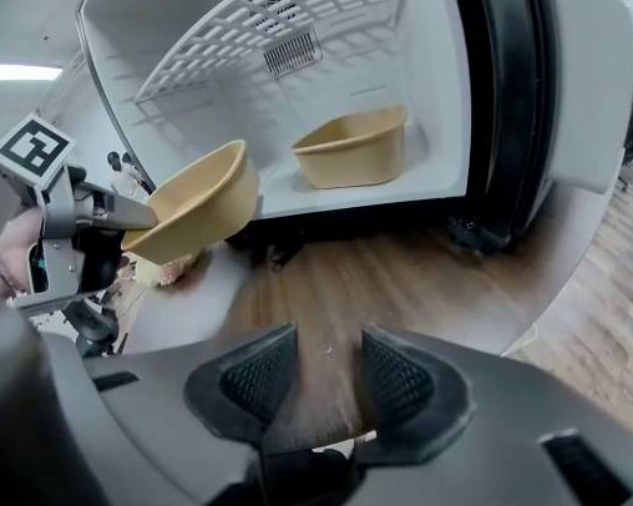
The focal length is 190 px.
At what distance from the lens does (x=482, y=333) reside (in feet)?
0.324

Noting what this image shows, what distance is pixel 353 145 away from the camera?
135mm

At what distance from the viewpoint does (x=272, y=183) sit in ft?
0.859

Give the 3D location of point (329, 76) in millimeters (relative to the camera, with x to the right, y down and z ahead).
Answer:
(16, -289, 232)

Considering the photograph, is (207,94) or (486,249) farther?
(207,94)

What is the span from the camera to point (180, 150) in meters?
0.248

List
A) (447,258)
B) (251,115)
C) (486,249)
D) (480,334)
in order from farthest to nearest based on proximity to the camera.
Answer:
(251,115), (447,258), (486,249), (480,334)

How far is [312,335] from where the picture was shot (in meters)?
0.151

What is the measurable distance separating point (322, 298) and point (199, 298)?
17.6 cm

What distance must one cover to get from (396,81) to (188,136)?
0.357 m

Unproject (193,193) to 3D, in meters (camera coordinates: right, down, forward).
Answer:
(-0.168, -0.076, 0.225)

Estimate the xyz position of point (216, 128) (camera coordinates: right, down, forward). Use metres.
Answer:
(-0.200, -0.234, 0.298)

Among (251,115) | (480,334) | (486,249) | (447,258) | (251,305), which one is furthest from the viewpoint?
(251,115)

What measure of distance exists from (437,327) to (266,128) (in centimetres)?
41.7

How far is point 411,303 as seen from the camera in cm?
13.7

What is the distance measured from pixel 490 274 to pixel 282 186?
0.250 metres

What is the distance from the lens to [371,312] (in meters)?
0.146

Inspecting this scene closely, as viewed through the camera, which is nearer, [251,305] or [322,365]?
[322,365]

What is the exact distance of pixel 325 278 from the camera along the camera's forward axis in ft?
0.613

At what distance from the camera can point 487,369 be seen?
4.9 cm

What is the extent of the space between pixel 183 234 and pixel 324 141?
0.203 meters

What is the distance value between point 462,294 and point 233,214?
0.193 m

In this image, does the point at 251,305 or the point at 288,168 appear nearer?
the point at 251,305
